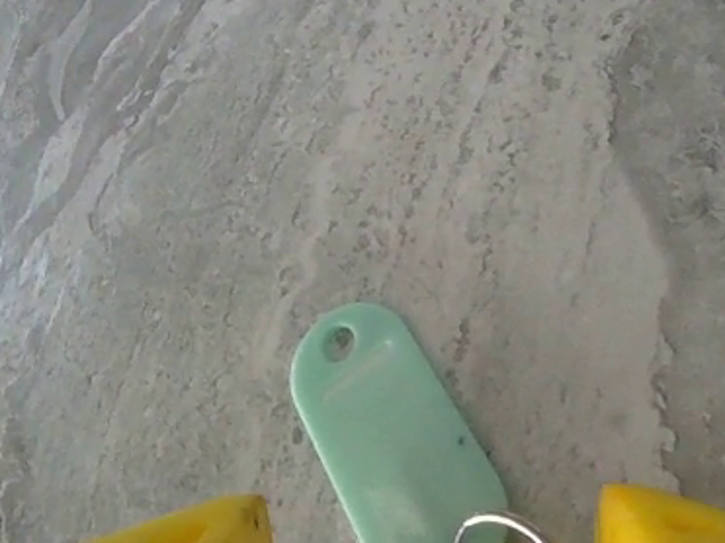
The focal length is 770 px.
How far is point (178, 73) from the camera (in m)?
0.173
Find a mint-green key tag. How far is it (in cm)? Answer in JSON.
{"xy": [411, 473], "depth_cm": 11.0}
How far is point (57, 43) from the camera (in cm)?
20.1
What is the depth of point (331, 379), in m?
0.122
